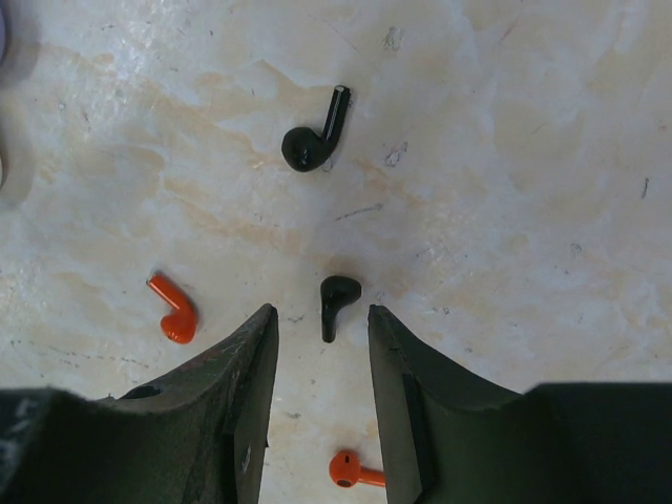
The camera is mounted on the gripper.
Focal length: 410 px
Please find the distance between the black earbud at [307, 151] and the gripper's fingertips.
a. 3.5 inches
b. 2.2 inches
b. 2.2 inches
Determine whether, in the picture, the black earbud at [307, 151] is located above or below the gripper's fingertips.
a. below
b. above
b. above
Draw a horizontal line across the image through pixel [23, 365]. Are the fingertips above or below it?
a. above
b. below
a. above
